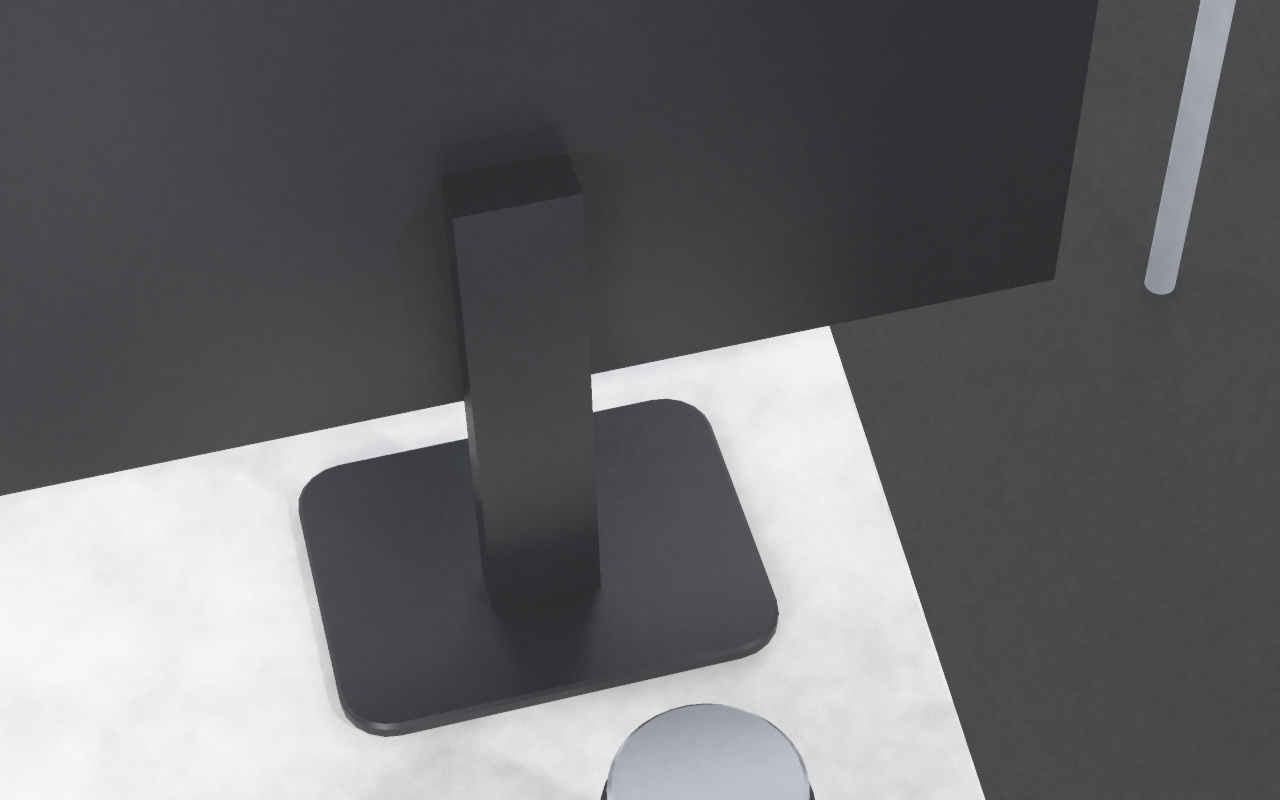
A straight line from the monitor at pixel x=497, y=278 to point x=454, y=613 would be 0.233 metres long.
The image puts the monitor at pixel x=497, y=278 at a depth of 1.030 metres.
The image puts point x=602, y=264 at a depth of 1.079 metres.
The estimated distance from point x=131, y=95 to point x=479, y=456 is 0.254 metres.
